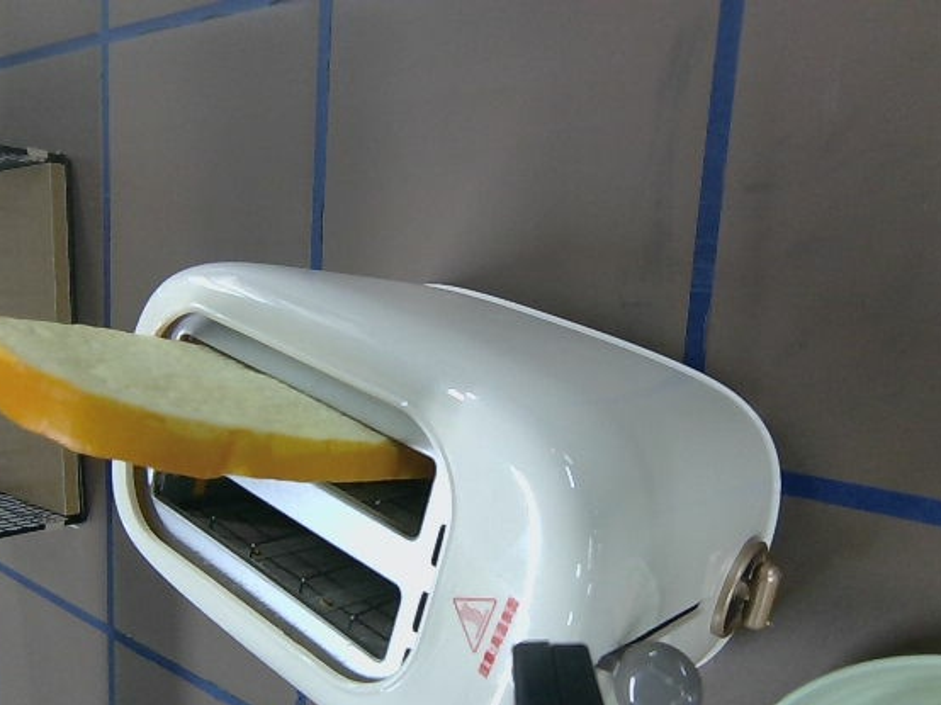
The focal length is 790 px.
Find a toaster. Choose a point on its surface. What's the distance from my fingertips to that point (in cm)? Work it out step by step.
Where the fingertips would meet: at (550, 692), depth ≈ 16.0 cm
Toaster: at (597, 505), depth ≈ 20.1 cm
Forward = object depth - fingertip depth = 20.1 - 16.0 = 4.1 cm
Right of the fingertips ≈ 1.5 cm
Down from the fingertips ≈ -3.3 cm
Straight-line distance = √(forward² + right² + down²) = √(4.1² + 1.5² + (-3.3)²) = 5.5 cm
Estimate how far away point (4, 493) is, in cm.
75.0
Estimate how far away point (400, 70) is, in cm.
42.9
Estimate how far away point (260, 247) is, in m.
0.511
